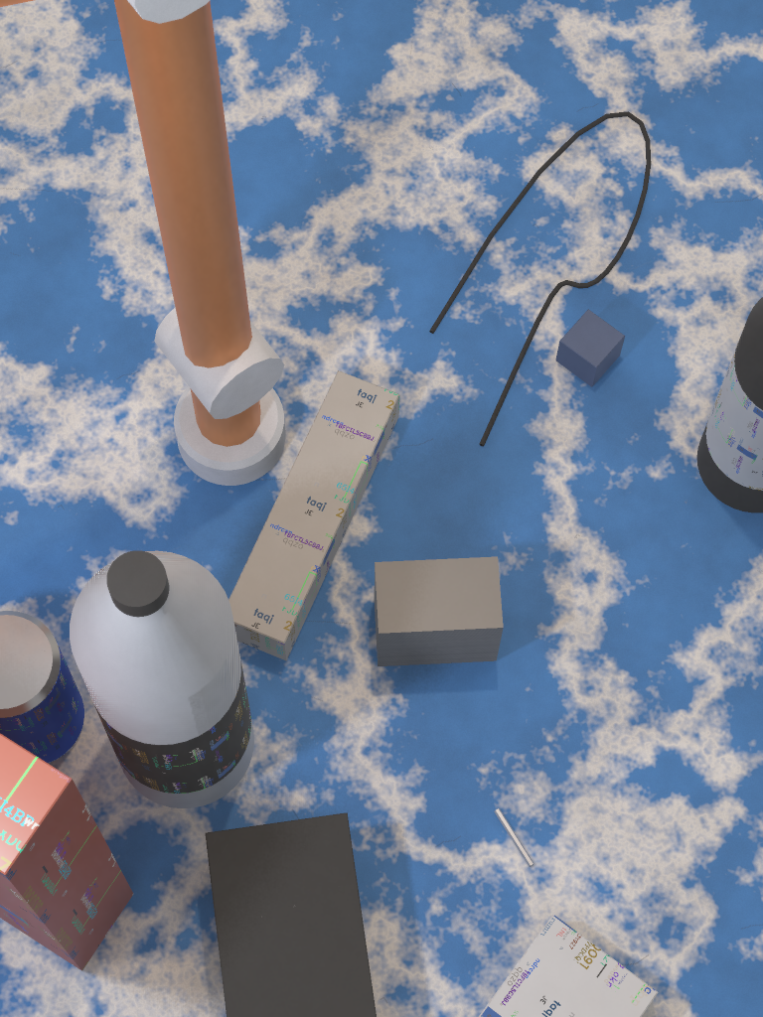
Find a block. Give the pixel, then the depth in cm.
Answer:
(437,611), 127.6 cm

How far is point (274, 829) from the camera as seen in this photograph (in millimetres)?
1228

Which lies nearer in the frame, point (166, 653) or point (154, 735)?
point (166, 653)

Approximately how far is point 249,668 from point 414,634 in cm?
12.4

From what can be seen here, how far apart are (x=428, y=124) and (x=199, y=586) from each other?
53.2cm

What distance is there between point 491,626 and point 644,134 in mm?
419

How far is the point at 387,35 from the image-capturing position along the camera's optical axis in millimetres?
1514

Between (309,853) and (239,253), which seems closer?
(239,253)

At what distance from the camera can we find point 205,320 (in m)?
1.182

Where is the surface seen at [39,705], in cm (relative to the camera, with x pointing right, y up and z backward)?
(-20.1, -11.6, -120.4)

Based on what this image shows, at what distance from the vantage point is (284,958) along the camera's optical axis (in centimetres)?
120.0

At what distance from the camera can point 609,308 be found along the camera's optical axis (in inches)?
56.42

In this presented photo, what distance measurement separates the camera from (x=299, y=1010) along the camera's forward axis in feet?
3.903

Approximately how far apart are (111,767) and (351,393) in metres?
0.291

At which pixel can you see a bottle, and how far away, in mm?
(165, 675), 1071 mm

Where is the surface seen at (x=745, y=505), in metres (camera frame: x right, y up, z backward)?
(0.243, 0.002, -1.367)

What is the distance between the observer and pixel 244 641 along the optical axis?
52.50 inches

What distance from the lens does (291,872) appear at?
3.999ft

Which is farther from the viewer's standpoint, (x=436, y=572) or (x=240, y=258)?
(x=436, y=572)
